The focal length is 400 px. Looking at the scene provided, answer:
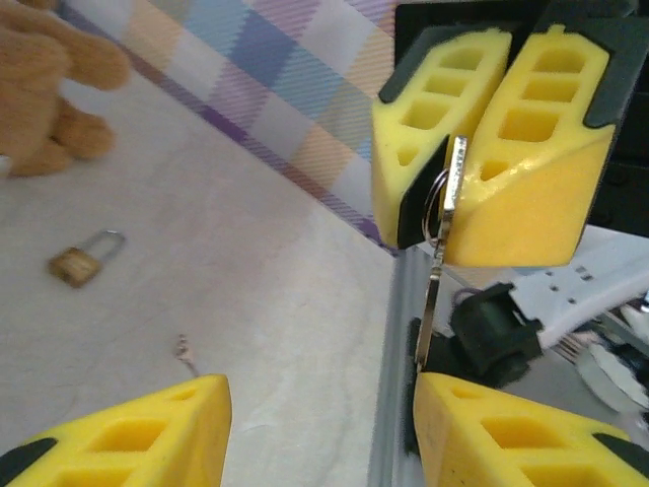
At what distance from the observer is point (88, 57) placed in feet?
1.136

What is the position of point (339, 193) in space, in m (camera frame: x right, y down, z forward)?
(0.037, -0.094, 0.730)

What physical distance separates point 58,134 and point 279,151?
0.387 metres

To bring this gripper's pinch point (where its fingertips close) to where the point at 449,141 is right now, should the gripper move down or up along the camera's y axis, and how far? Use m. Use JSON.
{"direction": "up", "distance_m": 0.058}

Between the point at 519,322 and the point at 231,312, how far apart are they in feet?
0.923

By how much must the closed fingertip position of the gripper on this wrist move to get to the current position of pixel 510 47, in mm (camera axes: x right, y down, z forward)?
(51, -88, 13)

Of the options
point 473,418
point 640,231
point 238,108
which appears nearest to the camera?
point 473,418

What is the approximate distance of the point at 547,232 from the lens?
8.5 centimetres

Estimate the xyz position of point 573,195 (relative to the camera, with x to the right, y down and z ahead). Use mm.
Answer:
(53, -10, 81)

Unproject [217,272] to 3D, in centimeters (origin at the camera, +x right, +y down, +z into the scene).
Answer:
(-10.6, 2.9, 41.8)

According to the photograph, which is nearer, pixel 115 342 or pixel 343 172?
pixel 115 342

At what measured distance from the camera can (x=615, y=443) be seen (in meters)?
0.061

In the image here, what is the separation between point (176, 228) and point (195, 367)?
0.163m

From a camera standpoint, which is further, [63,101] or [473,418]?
[63,101]

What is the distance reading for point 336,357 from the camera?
1.408 ft

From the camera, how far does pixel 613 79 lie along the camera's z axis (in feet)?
0.275

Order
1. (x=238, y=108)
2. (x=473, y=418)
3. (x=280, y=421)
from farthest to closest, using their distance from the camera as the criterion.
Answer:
1. (x=238, y=108)
2. (x=280, y=421)
3. (x=473, y=418)

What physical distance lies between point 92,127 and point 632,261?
537mm

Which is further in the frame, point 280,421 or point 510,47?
point 280,421

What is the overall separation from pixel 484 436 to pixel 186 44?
2.447ft

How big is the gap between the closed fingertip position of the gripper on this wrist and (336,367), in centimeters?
33.9

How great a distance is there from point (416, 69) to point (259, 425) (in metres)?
0.302

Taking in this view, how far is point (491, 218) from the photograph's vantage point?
0.079 meters

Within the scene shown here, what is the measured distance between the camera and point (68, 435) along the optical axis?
6.4 cm

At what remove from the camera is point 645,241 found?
368 mm

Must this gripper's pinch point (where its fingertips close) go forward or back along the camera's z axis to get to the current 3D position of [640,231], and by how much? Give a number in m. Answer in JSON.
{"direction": "forward", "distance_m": 0.035}

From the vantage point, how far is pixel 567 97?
0.290ft
